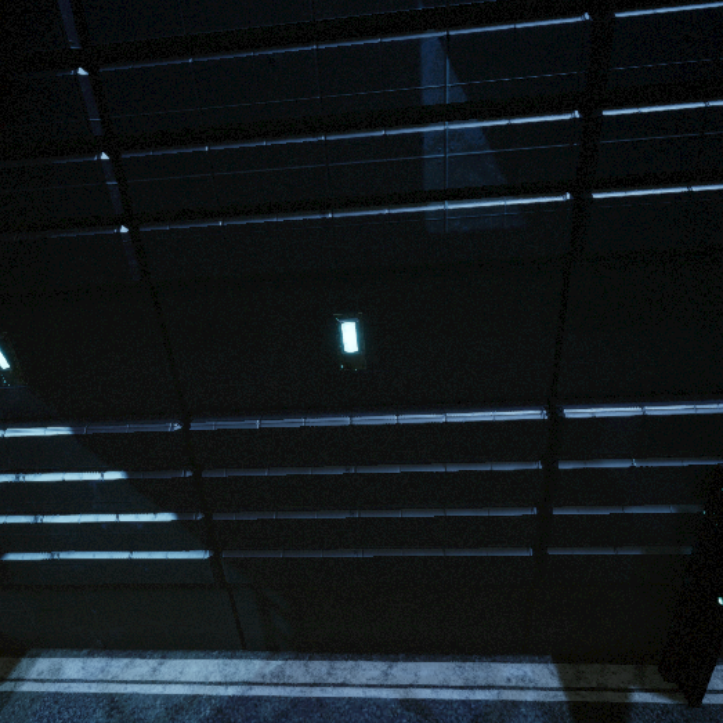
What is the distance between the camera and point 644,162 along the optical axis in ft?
17.9

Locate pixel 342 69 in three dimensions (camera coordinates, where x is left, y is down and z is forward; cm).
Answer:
(23, -343, 522)

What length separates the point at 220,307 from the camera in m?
6.66

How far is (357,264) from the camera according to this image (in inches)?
240

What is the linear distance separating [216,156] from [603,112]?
15.6 feet

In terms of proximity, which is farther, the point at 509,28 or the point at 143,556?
the point at 143,556

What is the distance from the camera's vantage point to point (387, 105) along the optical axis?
5.34 meters

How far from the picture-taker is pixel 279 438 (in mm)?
7267

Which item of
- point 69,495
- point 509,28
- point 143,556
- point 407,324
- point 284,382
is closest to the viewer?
point 509,28

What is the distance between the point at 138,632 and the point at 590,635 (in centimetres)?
956

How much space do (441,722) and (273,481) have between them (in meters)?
5.61

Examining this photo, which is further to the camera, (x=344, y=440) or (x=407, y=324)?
(x=344, y=440)

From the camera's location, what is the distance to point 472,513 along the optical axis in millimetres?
7702

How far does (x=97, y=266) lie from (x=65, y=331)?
1.42 metres

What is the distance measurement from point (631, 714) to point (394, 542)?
5448mm

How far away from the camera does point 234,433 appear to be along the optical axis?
7265 mm

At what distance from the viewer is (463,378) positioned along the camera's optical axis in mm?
6921

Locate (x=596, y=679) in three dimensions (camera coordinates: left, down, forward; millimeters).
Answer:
(-4650, 6302, 8811)

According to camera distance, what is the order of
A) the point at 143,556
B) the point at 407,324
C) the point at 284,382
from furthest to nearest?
the point at 143,556 > the point at 284,382 > the point at 407,324

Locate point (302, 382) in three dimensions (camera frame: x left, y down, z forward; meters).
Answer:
(0.96, 0.34, 7.08)

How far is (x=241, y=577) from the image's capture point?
336 inches

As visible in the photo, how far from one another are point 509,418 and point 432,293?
232cm
